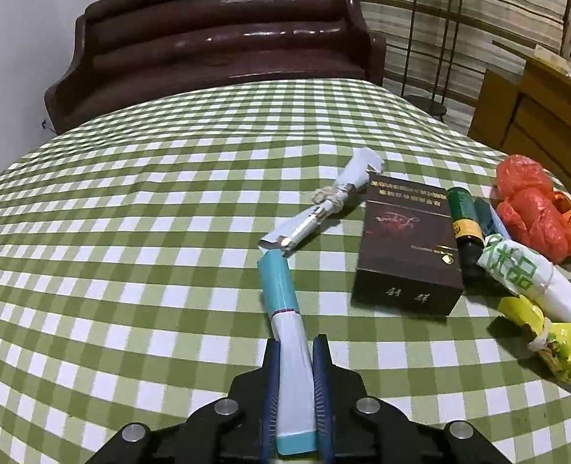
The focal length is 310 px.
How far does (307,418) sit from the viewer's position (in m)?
0.098

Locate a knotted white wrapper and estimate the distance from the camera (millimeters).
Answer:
[326,208], 185 millimeters

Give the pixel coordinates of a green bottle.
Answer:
[465, 223]

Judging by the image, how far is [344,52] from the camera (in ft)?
5.412

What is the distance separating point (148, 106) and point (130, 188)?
28.1 cm

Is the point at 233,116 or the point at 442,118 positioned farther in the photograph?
the point at 442,118

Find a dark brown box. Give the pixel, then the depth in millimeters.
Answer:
[408, 248], 148 millimeters

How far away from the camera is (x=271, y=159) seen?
250 millimetres

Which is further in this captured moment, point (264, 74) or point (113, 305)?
point (264, 74)

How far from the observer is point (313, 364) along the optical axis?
0.098m

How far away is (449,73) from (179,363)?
2.080 m

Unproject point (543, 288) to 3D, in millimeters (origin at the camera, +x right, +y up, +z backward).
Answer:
(141, -25, -119)

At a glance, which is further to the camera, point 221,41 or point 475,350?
point 221,41

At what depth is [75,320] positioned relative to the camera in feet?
0.478

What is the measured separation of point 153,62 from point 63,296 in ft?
6.299

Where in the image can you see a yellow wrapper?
(564, 351)

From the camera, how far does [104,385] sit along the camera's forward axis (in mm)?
119

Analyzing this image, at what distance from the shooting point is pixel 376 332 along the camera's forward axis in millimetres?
140

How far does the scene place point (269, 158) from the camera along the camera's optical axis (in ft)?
0.826

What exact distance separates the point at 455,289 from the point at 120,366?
17.3 centimetres

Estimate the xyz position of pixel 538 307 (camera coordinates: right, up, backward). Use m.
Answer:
(0.141, -0.037, -0.122)

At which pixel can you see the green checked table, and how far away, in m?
(118, 248), 0.186 m
